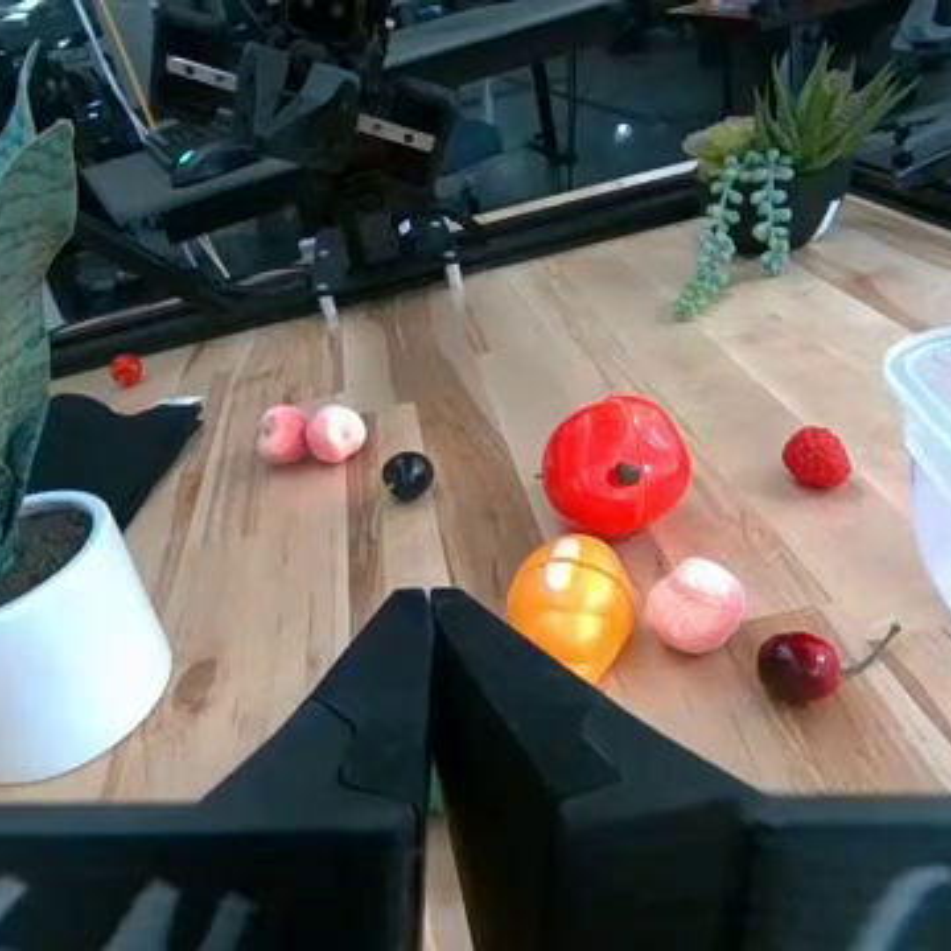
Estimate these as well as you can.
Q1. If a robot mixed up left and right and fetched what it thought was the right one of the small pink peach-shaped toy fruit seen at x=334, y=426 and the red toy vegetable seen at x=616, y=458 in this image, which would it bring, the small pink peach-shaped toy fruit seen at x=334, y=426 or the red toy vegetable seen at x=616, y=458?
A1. The small pink peach-shaped toy fruit.

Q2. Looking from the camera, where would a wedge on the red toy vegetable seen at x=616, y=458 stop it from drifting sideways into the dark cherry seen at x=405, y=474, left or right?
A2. Left.

